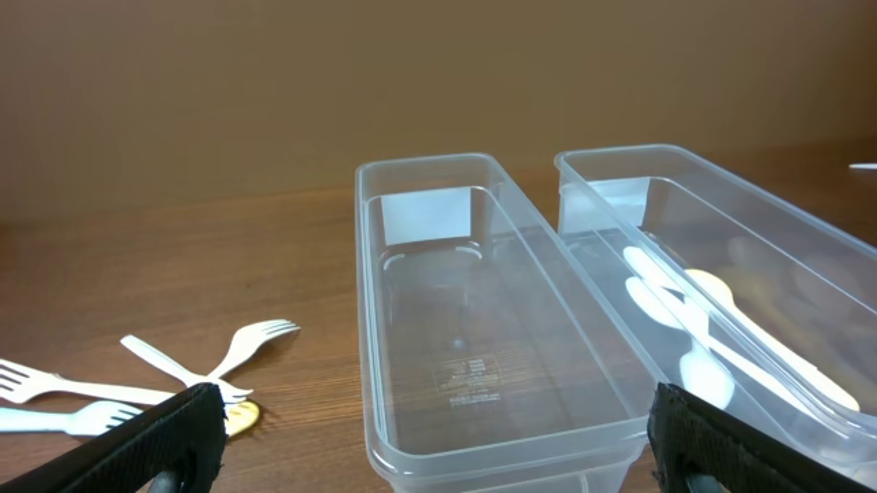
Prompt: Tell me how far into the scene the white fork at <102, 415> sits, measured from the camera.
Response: Approx. 289 mm.

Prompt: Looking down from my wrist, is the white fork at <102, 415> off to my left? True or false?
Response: True.

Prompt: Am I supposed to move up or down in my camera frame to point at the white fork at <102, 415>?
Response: Down.

